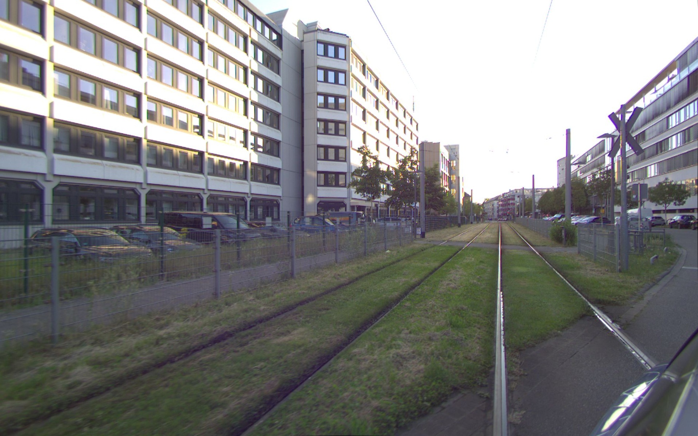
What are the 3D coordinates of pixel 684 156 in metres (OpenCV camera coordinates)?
(48.19, -7.89, 51.12)

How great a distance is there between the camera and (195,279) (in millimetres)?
8561

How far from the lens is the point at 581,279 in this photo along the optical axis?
8.12m

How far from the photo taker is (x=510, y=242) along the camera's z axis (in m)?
19.7

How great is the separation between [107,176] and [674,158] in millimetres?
72348

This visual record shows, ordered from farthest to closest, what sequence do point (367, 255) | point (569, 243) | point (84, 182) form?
point (84, 182) → point (569, 243) → point (367, 255)

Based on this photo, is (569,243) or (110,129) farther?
(110,129)

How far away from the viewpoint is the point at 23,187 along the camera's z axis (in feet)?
76.8

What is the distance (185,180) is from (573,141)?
28.1 meters

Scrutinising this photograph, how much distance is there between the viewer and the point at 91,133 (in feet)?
76.6

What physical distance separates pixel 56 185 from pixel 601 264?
27.1m

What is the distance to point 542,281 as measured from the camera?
7.99 meters

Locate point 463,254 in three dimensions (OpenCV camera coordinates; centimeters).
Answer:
(432, 142, 1309)

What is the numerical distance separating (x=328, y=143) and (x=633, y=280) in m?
39.1

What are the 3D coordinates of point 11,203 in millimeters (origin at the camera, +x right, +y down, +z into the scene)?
(-17939, -557, 19453)

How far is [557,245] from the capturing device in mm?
17597

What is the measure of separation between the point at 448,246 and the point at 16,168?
74.8 feet

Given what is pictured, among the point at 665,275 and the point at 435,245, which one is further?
the point at 435,245

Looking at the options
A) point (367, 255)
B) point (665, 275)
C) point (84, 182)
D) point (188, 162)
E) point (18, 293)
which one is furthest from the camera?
point (188, 162)

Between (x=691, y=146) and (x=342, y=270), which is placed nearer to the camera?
(x=342, y=270)

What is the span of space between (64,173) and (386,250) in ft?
65.1

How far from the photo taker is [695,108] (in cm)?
4873

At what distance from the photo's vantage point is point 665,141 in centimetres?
5726
